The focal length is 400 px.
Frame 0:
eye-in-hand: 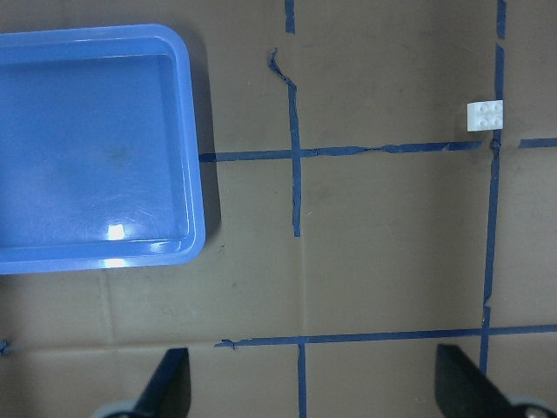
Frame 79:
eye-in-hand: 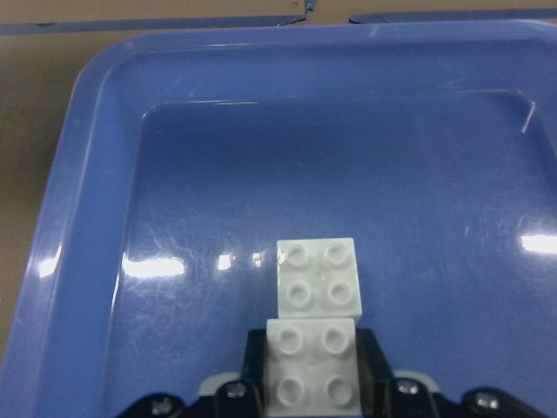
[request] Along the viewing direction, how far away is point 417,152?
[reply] The camera is 21.1 cm from point 417,152.
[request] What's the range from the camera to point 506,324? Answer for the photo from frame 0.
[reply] Estimated at 52.4 cm.
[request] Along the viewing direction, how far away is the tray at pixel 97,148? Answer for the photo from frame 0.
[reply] I'd estimate 47.8 cm.
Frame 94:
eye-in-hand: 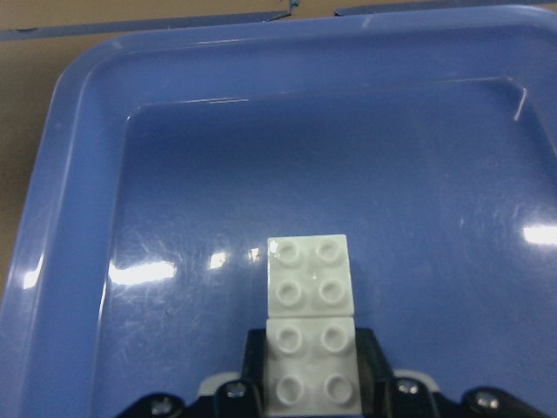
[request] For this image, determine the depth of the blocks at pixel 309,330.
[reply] 14.5 cm from the camera.
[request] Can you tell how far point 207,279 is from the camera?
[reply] 17.7 cm.
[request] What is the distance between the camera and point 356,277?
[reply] It's 17.5 cm away.
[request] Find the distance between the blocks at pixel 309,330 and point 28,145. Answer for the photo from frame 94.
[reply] Roughly 18.0 cm in a straight line.
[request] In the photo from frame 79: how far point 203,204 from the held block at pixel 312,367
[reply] approx 9.5 cm
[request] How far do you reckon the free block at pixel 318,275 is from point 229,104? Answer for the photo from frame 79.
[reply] Close to 11.7 cm.
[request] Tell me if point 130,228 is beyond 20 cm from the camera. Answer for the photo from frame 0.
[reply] yep
